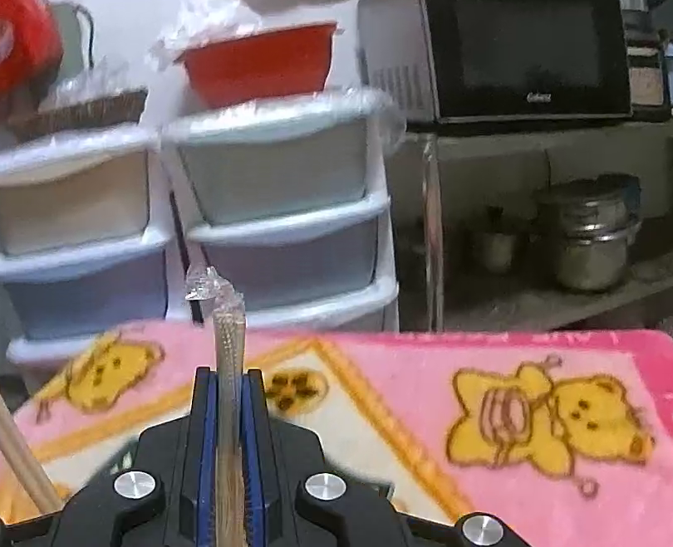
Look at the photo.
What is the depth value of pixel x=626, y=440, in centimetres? Close to 41.0 centimetres.
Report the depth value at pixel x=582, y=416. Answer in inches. Roughly 18.1 inches.
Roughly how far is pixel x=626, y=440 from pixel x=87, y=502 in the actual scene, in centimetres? I'd say 48.4 centimetres.
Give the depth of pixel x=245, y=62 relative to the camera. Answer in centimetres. Somewhere near 74.2 centimetres.
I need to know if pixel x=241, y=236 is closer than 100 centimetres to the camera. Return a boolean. True
